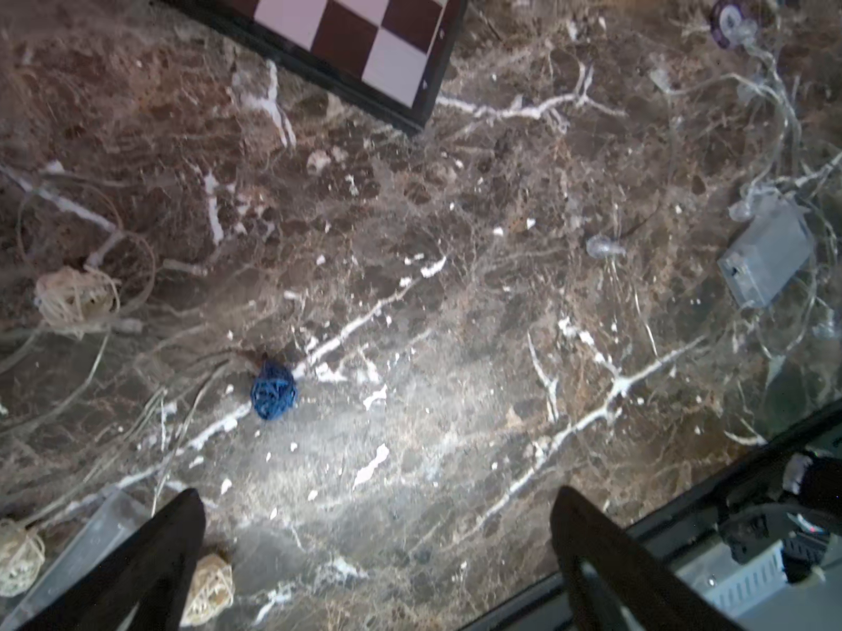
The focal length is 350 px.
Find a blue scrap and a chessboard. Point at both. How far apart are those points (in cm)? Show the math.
Blue scrap: pixel (273, 390), depth ≈ 19.8 cm
Chessboard: pixel (371, 49), depth ≈ 20.8 cm
Difference in the image plane ≈ 19.4 cm
Depth difference = 20.8 - 19.8 = 1.0 cm
Straight-line distance = sqrt(difference in the image plane^2 + depth difference^2) = sqrt(19.4^2 + 1.0^2) = 19.4 cm
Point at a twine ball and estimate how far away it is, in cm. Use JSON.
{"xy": [7, 548], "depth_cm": 18.2}
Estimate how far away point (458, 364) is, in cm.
25.7
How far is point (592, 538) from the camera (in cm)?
7.8
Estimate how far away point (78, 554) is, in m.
0.20
